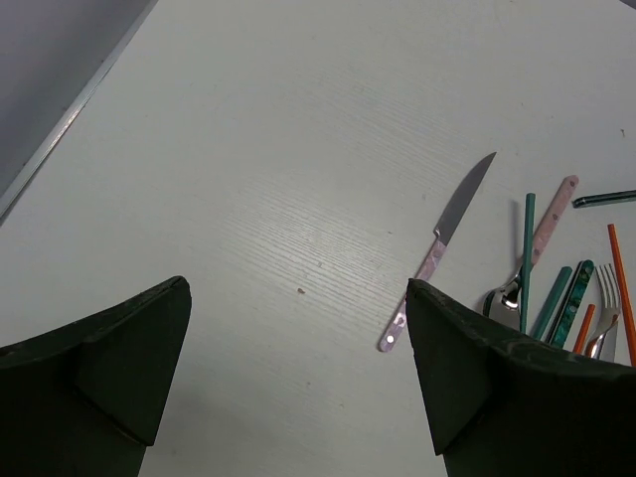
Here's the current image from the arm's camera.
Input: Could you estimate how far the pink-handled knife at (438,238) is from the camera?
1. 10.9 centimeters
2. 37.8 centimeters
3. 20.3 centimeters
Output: 2.
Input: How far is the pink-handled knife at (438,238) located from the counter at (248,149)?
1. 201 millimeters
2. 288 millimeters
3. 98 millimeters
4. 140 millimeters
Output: 1.
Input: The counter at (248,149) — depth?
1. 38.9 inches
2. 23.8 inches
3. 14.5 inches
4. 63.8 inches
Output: 3.
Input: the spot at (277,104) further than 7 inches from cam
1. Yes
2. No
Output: 1.
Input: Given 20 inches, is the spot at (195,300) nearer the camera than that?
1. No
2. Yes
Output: 2.
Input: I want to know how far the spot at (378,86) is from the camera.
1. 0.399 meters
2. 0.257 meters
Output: 1.
